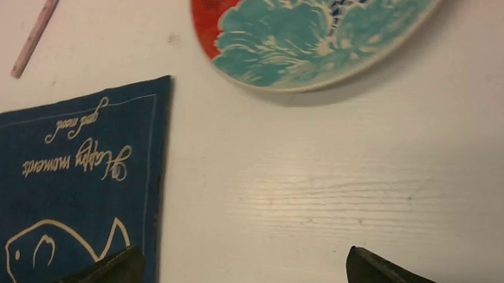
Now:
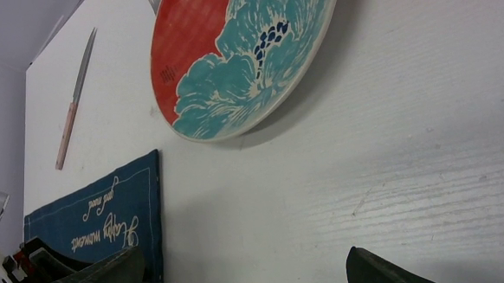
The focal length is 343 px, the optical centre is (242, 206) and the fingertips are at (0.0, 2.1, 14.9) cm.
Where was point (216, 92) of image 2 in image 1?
[271, 37]
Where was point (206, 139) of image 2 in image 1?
[256, 86]
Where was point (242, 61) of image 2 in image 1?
[311, 11]
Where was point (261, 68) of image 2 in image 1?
[336, 25]
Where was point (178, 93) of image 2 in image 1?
[222, 27]
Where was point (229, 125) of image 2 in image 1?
[289, 77]
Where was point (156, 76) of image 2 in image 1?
[197, 0]
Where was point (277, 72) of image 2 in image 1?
[358, 35]
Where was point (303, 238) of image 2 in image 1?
[346, 212]
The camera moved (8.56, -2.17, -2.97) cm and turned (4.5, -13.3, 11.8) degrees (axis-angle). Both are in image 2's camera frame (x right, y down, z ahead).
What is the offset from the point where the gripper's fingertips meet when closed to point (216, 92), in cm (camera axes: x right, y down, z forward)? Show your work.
Match in image 1: (271, 37)
Lens distortion: small
Without the rotation = (271, 37) rotated by (-4.5, 13.3, -11.8) degrees = (318, 53)
Disparity in x = 318 - 216 = 102 px
Pixels from centre = 318 - 242 = 76 px
Depth = (focal length * move right - pixels from centre * move ahead) / disparity = (343 * 8.56 - 76 * (-2.97)) / 102 = (2936.08 - (-225.72)) / 102 = 3161.8 / 102 = 31.0 cm
Right of the camera = (x - centre x) * depth / focal length = (216 - 242) * 31.0 / 343 = -2.3 cm
Down from the camera = (y - centre y) * depth / focal length = (92 - 206) * 31.0 / 343 = -10.3 cm
From the fingertips = (right, down, depth) - fingertips = (-2.3, -10.3, 31.0) - (0.0, 2.1, 14.9) = (-2.3, -12.4, 16.1) cm
Is that point where the fingertips would close? no
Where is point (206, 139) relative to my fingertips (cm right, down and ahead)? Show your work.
Match in image 1: (256, 86)
Lens distortion: small
Without the rotation = (256, 86) rotated by (-4.5, 13.3, -11.8) degrees = (313, 104)
Disparity in x = 313 - 206 = 107 px
Pixels from centre = 313 - 242 = 71 px
Depth = (focal length * move right - pixels from centre * move ahead) / disparity = (343 * 8.56 - 71 * (-2.97)) / 107 = (2936.08 - (-210.87)) / 107 = 3146.95 / 107 = 29.4 cm
Right of the camera = (x - centre x) * depth / focal length = (206 - 242) * 29.4 / 343 = -3.1 cm
Down from the camera = (y - centre y) * depth / focal length = (139 - 206) * 29.4 / 343 = -5.7 cm
From the fingertips = (right, down, depth) - fingertips = (-3.1, -5.7, 29.4) - (0.0, 2.1, 14.9) = (-3.1, -7.8, 14.5) cm
Is that point where the fingertips would close? no
